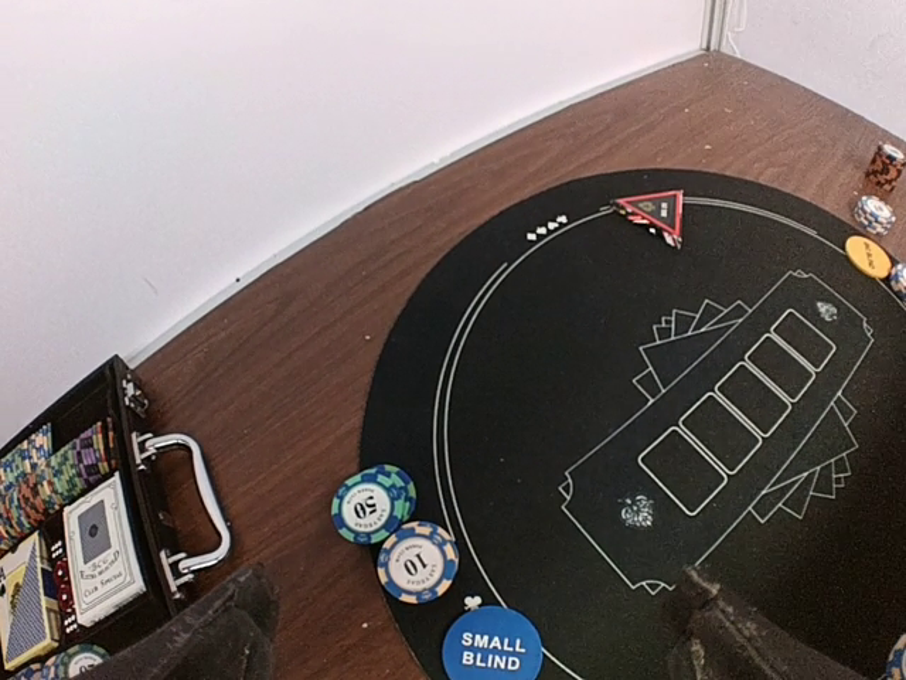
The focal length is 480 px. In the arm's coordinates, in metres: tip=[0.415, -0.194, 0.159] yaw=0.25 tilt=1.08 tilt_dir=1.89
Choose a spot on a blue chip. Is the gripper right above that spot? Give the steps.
Blue chip: pixel (491, 643)
Where the gripper would land: (508, 638)
Offset right in the image ≈ -0.009 m
Offset up in the image ≈ -0.002 m
Image right, in the arm's axes = (cos(yaw), sin(yaw)) = (cos(0.25), sin(0.25)) = (0.969, 0.247)
Image up, in the arm's axes = (-sin(yaw), cos(yaw)) = (-0.247, 0.969)
Move = offset right × image right + offset up × image up = -0.009 × (0.969, 0.247) + (-0.002) × (-0.247, 0.969) = (-0.008, -0.004) m
Goal = tip + move = (0.415, -0.194) + (-0.008, -0.004) = (0.407, -0.198) m
Distance to move = √((-0.008)² + (-0.004)²) = 0.009 m
Lined up (within 0.02 m)? 0.009 < 0.02, so yes
